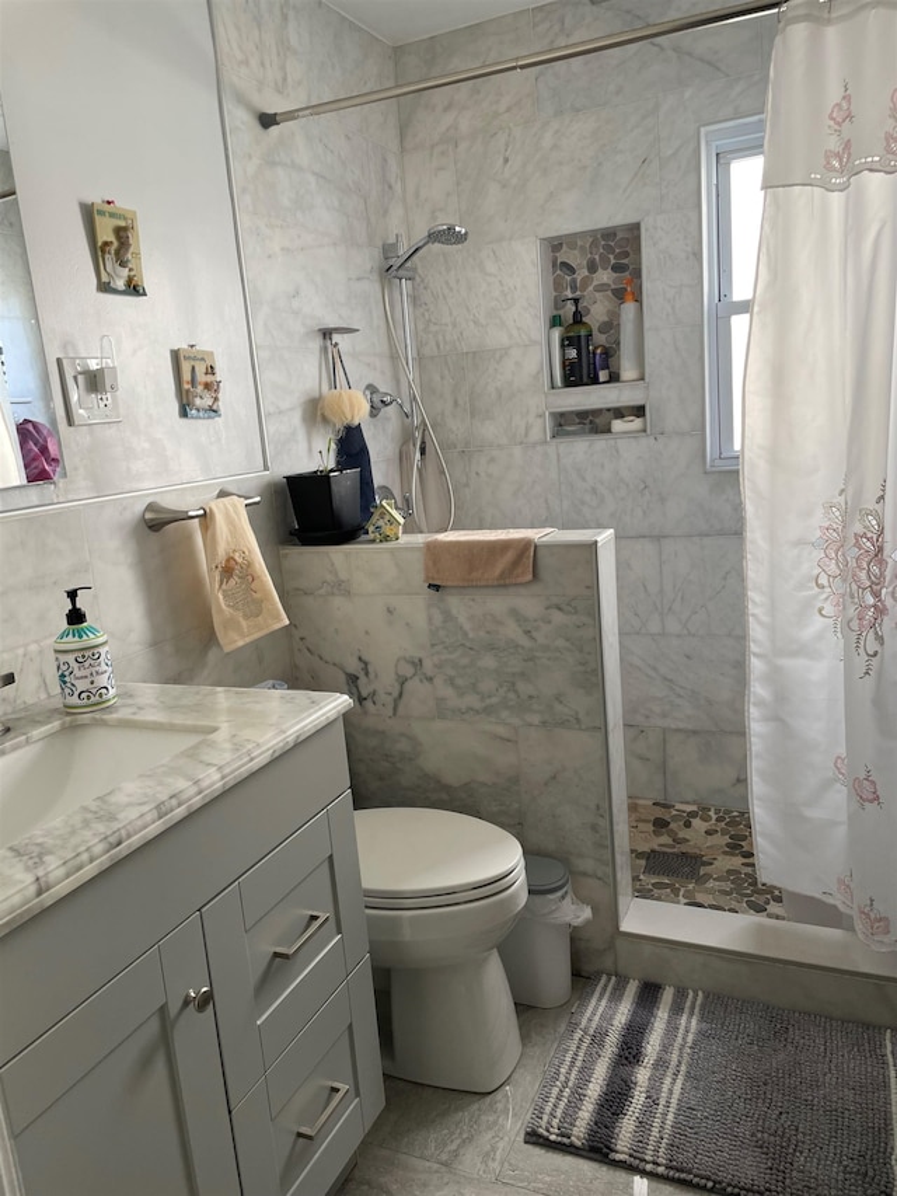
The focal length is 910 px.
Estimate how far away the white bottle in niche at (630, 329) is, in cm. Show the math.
Edge pixels: (630, 277), (631, 381)
Real size ≈ 32.5 cm
Size in pixels = √((631 − 630)² + (381 − 277)²) = 104 px
Distance from the camera = focal length × real size / size in pixels = 910 × 32.5 / 104 = 284.4 cm
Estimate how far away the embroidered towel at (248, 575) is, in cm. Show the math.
Edge pixels: (208, 502), (258, 640)
Real size ≈ 32.2 cm
Size in pixels = √((258 − 208)² + (640 − 502)²) = 147 px
Distance from the camera = focal length × real size / size in pixels = 910 × 32.2 / 147 = 199.3 cm
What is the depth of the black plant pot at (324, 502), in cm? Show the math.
Edge pixels: (290, 506), (361, 506)
Real size ≈ 17.6 cm
Size in pixels = 361 − 290 = 71 px
Distance from the camera = focal length × real size / size in pixels = 910 × 17.6 / 71 = 225.6 cm
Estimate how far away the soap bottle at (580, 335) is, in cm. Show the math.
Edge pixels: (574, 295), (578, 386)
Real size ≈ 29.1 cm
Size in pixels = √((578 − 574)² + (386 − 295)²) = 91 px
Distance from the camera = focal length × real size / size in pixels = 910 × 29.1 / 91 = 291.0 cm
